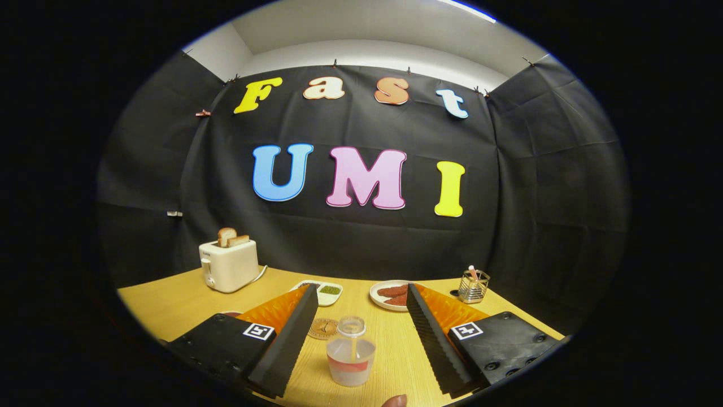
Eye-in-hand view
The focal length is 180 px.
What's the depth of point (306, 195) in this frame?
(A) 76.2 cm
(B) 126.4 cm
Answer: A
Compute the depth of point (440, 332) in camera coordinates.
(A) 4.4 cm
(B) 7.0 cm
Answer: B
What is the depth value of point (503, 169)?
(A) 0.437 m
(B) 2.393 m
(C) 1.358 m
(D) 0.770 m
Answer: D
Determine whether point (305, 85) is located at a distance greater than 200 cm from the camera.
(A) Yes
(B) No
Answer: B
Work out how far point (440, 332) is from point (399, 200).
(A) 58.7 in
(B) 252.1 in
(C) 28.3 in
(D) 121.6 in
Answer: C
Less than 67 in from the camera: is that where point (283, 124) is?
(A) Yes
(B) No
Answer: A
